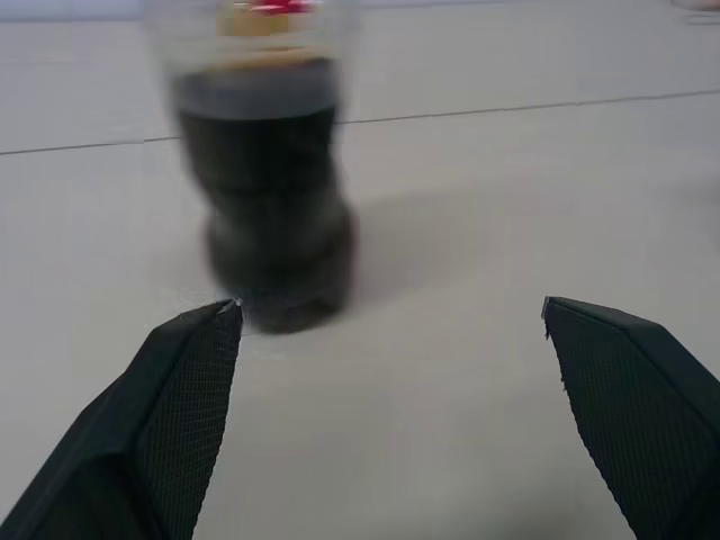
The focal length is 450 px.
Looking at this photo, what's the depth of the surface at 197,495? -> 7.2 centimetres
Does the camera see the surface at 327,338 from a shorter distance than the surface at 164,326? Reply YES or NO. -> NO
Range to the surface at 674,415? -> 6.3 centimetres
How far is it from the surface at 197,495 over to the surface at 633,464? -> 7.1 centimetres
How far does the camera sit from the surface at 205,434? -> 7.7 centimetres
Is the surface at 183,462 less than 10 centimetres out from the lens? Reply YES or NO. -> YES
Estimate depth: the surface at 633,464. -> 7.1 centimetres
